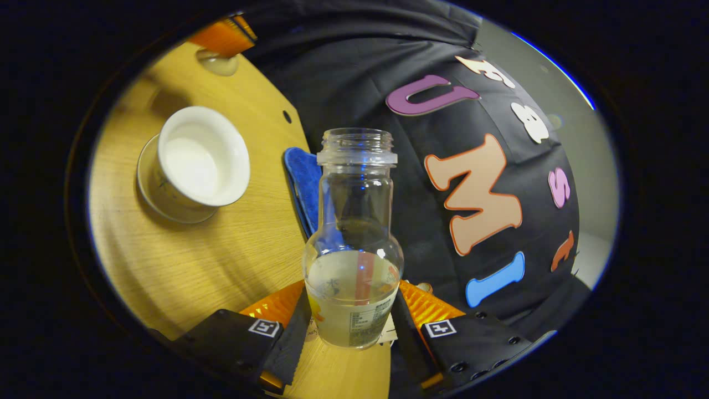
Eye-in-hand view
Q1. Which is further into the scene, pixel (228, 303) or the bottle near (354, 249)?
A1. Pixel (228, 303).

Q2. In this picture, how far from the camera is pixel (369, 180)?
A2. Approximately 8.4 cm.

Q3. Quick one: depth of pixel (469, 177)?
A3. Approximately 47.8 cm.

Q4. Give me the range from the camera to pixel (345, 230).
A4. Approximately 8.9 cm.

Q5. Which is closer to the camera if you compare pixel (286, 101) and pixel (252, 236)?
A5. Pixel (252, 236).

